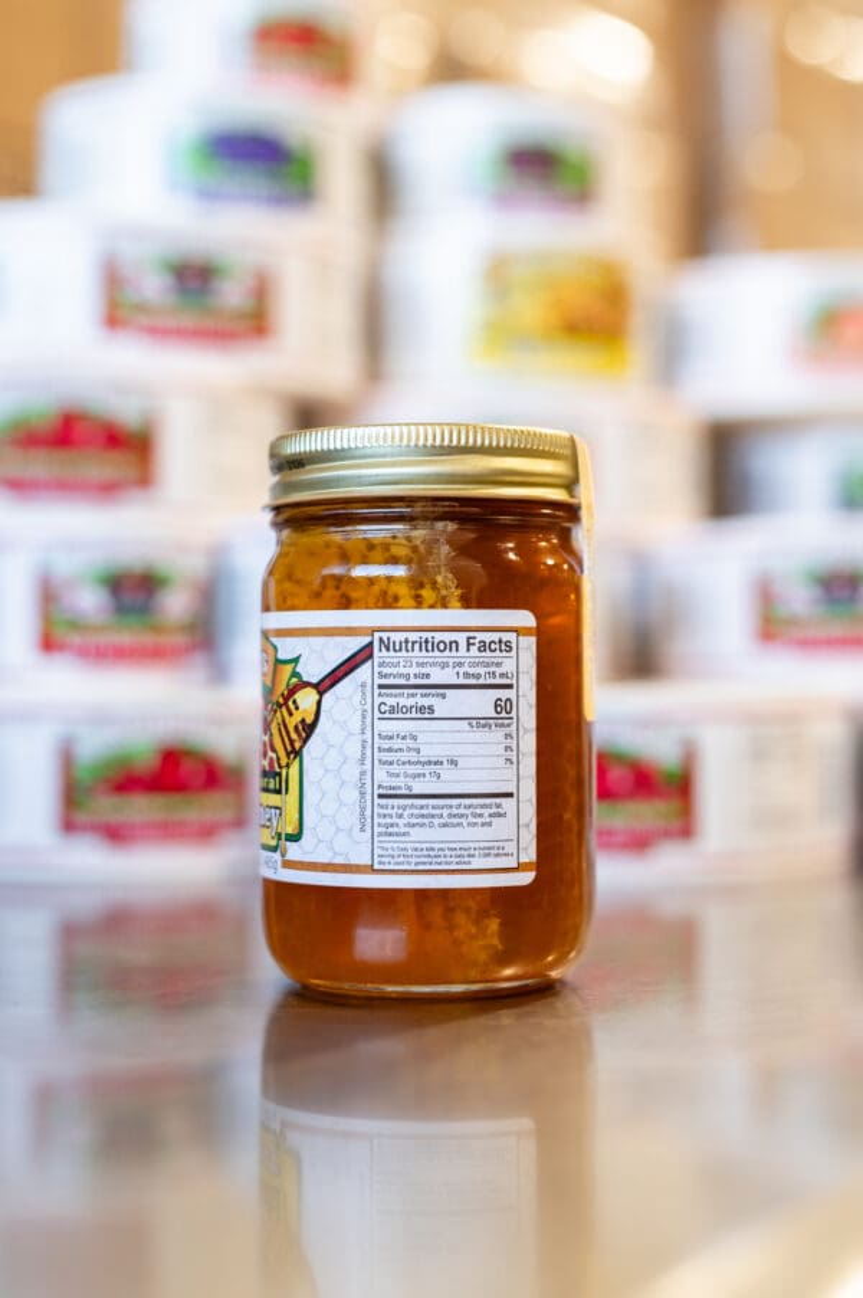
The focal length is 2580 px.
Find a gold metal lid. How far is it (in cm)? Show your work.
Location: (425, 464)
Edge pixels: (269, 461), (580, 461)
Apparent span = 580 - 269 = 311 px
Physical span ≈ 6.9 cm
Depth = focal length · physical span / apparent span = 2580 · 6.9 / 311 = 57.2 cm
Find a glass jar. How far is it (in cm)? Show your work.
Location: (429, 710)
Edge pixels: (425, 995), (433, 425)
Apparent span = √((433 - 425)² + (995 - 425)²) = 570 px
Physical span ≈ 12.5 cm
Depth = focal length · physical span / apparent span = 2580 · 12.5 / 570 = 56.6 cm
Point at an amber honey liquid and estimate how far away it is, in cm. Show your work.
Location: (565, 756)
Edge pixels: (449, 501), (449, 993)
Apparent span = 993 - 501 = 492 px
Physical span ≈ 10.9 cm
Depth = focal length · physical span / apparent span = 2580 · 10.9 / 492 = 57.2 cm
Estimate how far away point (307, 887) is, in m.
0.569
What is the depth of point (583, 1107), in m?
0.514
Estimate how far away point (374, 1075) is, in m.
0.530
